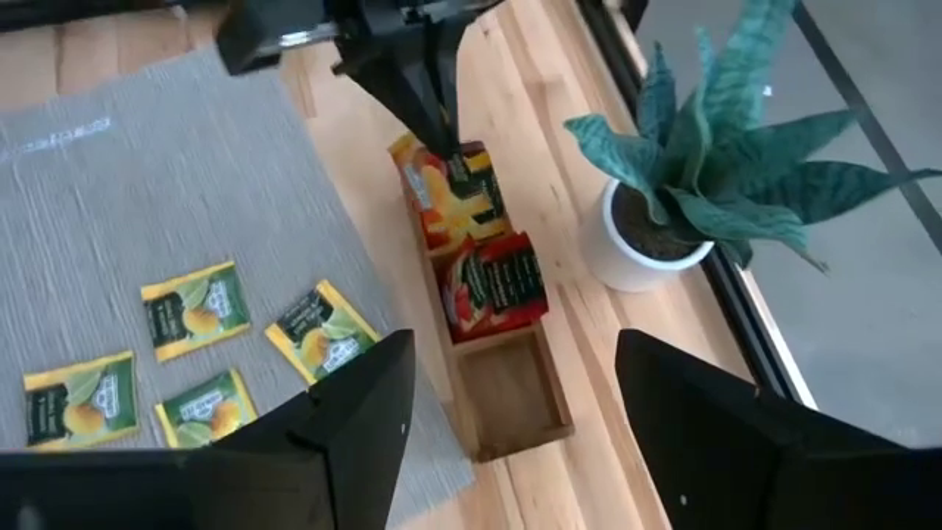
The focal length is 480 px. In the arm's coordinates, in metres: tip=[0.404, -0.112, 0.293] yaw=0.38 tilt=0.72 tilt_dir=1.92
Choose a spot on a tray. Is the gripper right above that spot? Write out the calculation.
Tray: pixel (508, 395)
Where the gripper would land: (479, 418)
Gap right in the picture: about 0.024 m
Gap up in the picture: about 0.019 m
Picture right, in the arm's axes = (cos(yaw), sin(yaw)) = (cos(0.38), sin(0.38)) = (0.929, 0.371)
Picture up, in the arm's axes = (-sin(yaw), cos(yaw)) = (-0.371, 0.929)
Move = gap right * picture right + gap up * picture up = 0.024 * (0.929, 0.371) + 0.019 * (-0.371, 0.929) = (0.015, 0.027) m
New position = tip + move = (0.404, -0.112) + (0.015, 0.027) = (0.419, -0.085) m
Length of the move = sqrt(0.015^2 + 0.027^2) = 0.031 m
Lined up (within 0.02 m)? 0.031 >= 0.02, so no
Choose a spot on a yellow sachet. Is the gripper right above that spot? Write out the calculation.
Yellow sachet: pixel (449, 206)
Where the gripper would land: (479, 418)
Gap right in the picture: about -0.027 m
Gap up in the picture: about 0.162 m
Picture right, in the arm's axes = (cos(yaw), sin(yaw)) = (cos(0.38), sin(0.38)) = (0.929, 0.371)
Picture up, in the arm's axes = (-sin(yaw), cos(yaw)) = (-0.371, 0.929)
Move = gap right * picture right + gap up * picture up = -0.027 * (0.929, 0.371) + 0.162 * (-0.371, 0.929) = (-0.085, 0.140) m
New position = tip + move = (0.404, -0.112) + (-0.085, 0.140) = (0.319, 0.028) m
Length of the move = sqrt((-0.085)^2 + 0.140^2) = 0.164 m
Lined up (within 0.02 m)? 0.164 >= 0.02, so no
